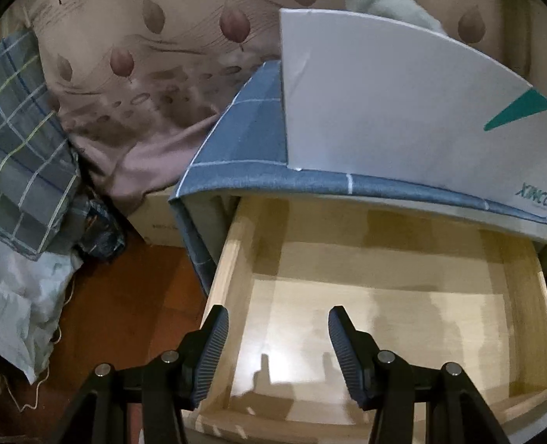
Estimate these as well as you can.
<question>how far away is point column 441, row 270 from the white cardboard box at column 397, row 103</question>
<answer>roughly 24.5 cm</answer>
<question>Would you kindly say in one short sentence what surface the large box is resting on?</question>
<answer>The box is resting on a blue cloth with pale lines.</answer>
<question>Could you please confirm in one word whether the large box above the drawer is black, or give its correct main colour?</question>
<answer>White</answer>
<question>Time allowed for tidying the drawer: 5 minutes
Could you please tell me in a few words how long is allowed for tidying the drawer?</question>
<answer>5 minutes</answer>
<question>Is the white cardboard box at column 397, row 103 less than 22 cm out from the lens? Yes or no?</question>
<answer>yes</answer>
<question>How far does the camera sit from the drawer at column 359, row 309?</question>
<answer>roughly 24.0 cm</answer>
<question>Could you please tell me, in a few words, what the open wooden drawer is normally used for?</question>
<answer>Storing things</answer>
